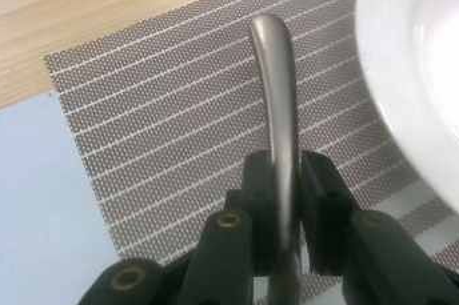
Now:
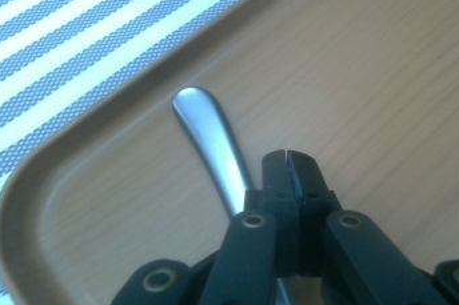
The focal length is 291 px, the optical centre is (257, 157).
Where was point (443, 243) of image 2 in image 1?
out of view
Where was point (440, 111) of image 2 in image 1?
out of view
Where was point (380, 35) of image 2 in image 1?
out of view
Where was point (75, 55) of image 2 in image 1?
out of view
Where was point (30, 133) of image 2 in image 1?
out of view
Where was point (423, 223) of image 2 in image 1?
out of view
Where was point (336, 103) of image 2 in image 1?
out of view
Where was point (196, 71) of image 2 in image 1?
out of view
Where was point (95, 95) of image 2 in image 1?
out of view
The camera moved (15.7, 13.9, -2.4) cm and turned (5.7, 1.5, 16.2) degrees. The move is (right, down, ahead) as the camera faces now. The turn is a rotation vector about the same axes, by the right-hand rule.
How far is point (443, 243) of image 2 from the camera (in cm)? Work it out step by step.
Same point in image 1: out of view, so can't triangulate
Depth ≈ 10.8 cm
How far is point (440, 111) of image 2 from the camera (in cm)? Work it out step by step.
Same point in image 1: out of view, so can't triangulate
Depth ≈ 12.6 cm
